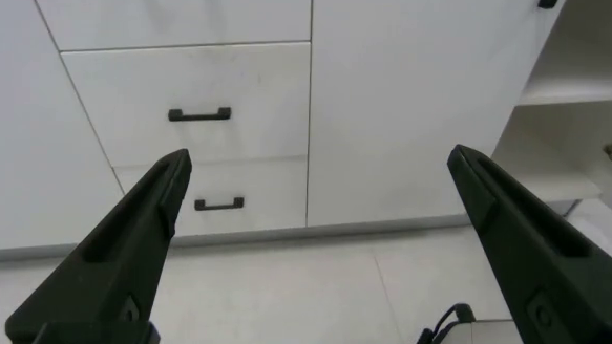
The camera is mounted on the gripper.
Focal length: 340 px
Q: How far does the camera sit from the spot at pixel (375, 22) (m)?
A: around 0.528 meters
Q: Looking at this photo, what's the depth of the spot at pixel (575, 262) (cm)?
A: around 8.0 centimeters
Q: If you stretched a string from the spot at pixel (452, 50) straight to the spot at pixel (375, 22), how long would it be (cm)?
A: around 14.6 centimeters
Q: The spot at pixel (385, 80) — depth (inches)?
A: around 23.3 inches
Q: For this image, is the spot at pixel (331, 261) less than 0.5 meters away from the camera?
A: no
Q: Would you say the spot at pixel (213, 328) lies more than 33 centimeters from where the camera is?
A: yes
